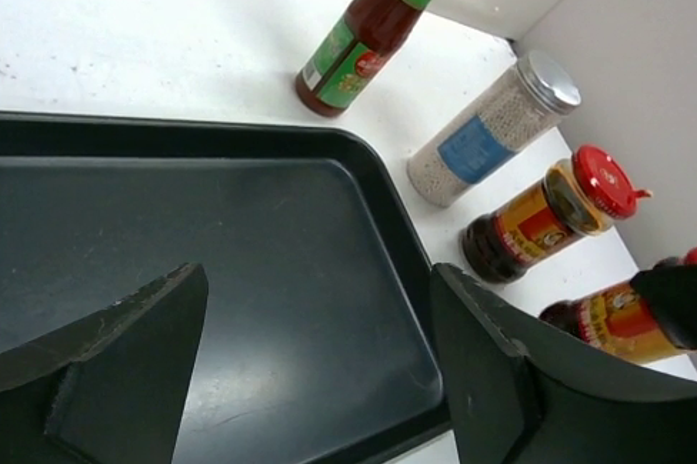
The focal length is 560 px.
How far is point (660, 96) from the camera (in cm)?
73.2
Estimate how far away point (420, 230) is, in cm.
48.4
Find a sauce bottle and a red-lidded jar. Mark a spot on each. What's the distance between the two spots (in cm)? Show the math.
Sauce bottle: at (380, 17), depth ≈ 41.6 cm
Red-lidded jar: at (583, 193), depth ≈ 41.1 cm
Offset across the image ≈ 20.0 cm
Depth offset = 41.6 - 41.1 = 0.5 cm
Distance = sqrt(offset across the image^2 + depth offset^2) = sqrt(20.0^2 + 0.5^2) = 20.0 cm
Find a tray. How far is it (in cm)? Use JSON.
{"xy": [32, 220], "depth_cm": 30.1}
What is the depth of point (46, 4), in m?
0.384
